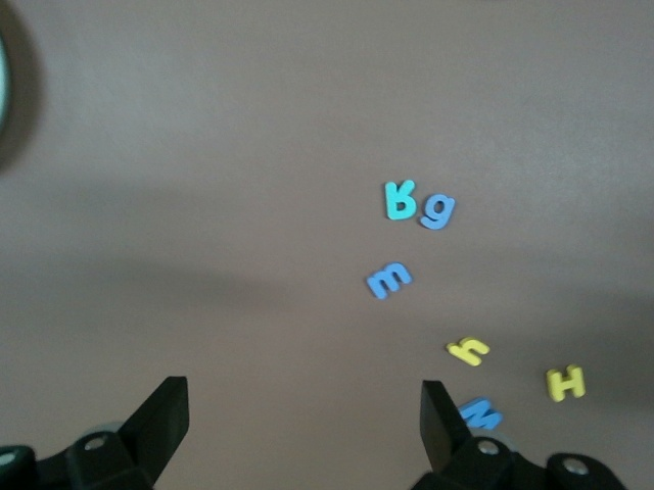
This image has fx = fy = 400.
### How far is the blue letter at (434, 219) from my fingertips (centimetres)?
24.7

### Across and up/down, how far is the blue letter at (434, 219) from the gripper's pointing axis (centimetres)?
10.7 to the right; 7.1 up

